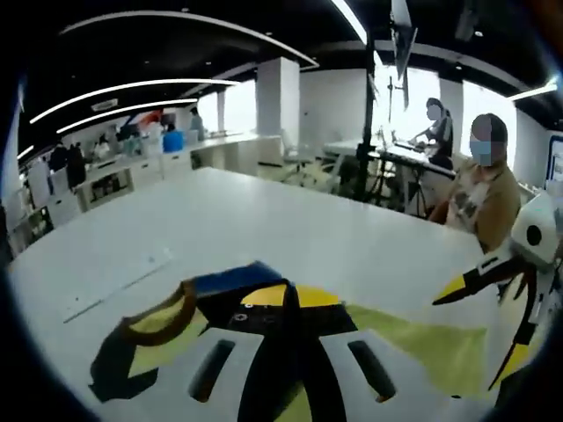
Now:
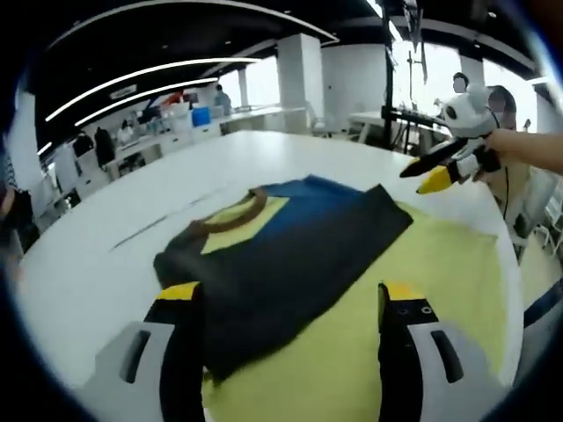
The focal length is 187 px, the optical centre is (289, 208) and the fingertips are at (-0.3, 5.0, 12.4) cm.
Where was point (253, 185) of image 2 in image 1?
[192, 271]
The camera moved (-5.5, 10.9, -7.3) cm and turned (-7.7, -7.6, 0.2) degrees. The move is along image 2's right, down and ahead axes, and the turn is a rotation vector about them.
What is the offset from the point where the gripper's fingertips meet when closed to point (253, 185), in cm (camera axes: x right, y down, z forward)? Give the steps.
Same point in image 1: (192, 271)
Lens distortion: too large to triangulate
Depth ~ 36.0 cm
Right of the camera = (x - centre x) * depth / focal length = (253 - 289) * 36.0 / 187 = -6.9 cm
Down from the camera = (y - centre y) * depth / focal length = (185 - 208) * 36.0 / 187 = -4.4 cm
From the fingertips = (right, down, depth) - fingertips = (-6.9, -4.4, 36.0) - (-0.3, 5.0, 12.4) = (-6.6, -9.4, 23.6) cm
Would closing now pinch that exact spot? no
